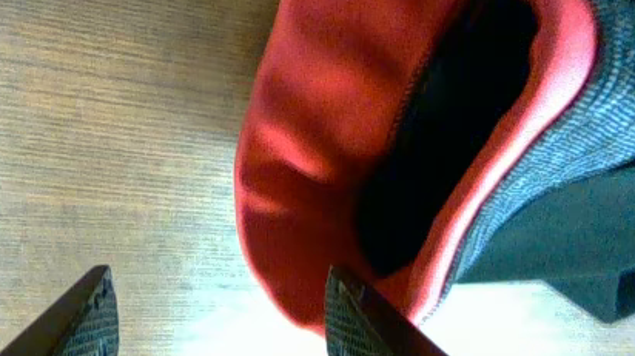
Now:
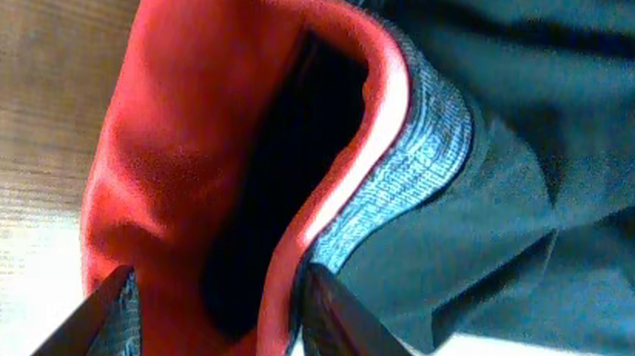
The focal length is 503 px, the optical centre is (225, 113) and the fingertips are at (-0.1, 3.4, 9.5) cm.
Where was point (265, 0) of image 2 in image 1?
out of view
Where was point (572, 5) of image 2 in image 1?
out of view
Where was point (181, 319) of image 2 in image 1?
[331, 249]
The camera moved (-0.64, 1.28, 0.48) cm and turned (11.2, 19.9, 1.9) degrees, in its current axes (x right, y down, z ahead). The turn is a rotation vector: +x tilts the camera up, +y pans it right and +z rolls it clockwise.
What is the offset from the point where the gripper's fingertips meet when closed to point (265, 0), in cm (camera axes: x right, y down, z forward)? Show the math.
Match in image 1: out of view, so can't triangulate
Depth by eye ≈ 11.6 cm
Right of the camera = (x - centre x) · depth / focal length = (265 - 225) · 11.6 / 503 = 0.9 cm
Down from the camera = (y - centre y) · depth / focal length = (0 - 113) · 11.6 / 503 = -2.6 cm
Offset = (right, down, depth) - fingertips = (0.9, -2.6, 11.6) - (-0.1, 3.4, 9.5) = (1.0, -6.0, 2.1) cm
Is that point where the fingertips would close? no
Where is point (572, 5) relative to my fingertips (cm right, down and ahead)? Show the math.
Match in image 1: out of view, so can't triangulate
Depth by eye ≈ 17.8 cm
Right of the camera ≈ 12.5 cm
Down from the camera ≈ -3.9 cm
Offset = (right, down, depth) - fingertips = (12.5, -3.9, 17.8) - (-0.1, 3.4, 9.5) = (12.6, -7.3, 8.3) cm
Is that point where the fingertips would close? no
